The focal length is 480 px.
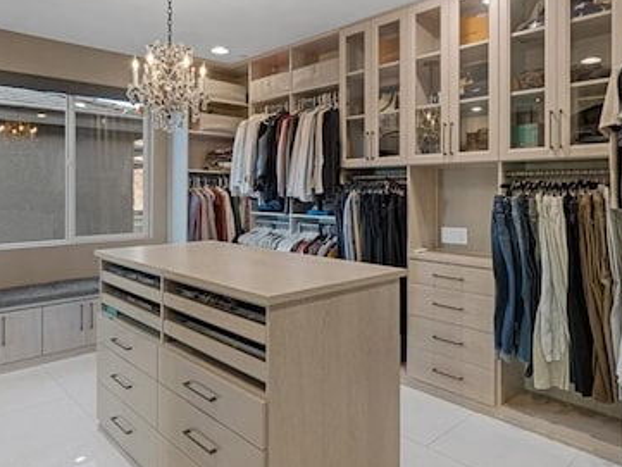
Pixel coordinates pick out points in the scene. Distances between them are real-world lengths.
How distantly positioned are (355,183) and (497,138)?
1.29m

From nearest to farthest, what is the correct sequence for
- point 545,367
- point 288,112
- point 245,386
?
point 245,386, point 545,367, point 288,112

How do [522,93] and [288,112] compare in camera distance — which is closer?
[522,93]

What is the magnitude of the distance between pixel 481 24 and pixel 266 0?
144 cm

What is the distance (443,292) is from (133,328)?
6.25ft

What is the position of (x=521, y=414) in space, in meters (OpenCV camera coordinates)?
(1.24, 1.05, 2.90)

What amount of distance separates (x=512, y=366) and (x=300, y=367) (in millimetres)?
1945

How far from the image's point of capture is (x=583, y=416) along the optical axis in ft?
9.49

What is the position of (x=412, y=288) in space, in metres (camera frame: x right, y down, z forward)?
(0.71, 0.37, 3.33)

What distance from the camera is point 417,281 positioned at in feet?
10.8

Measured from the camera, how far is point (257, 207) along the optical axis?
4842mm

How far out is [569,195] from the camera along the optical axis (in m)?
2.62

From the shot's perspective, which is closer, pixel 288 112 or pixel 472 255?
pixel 472 255

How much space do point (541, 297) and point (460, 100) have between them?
4.28 feet

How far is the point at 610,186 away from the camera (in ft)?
7.77

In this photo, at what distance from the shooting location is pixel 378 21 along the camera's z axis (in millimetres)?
3412

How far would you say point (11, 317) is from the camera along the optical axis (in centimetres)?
361

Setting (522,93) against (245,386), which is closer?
(245,386)

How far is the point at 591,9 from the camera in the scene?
7.97 ft

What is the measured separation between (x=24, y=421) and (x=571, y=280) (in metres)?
3.23

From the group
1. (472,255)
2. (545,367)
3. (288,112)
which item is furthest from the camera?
(288,112)

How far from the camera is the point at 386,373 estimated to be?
2010mm

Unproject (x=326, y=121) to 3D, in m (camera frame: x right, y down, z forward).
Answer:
(0.13, -0.92, 3.78)
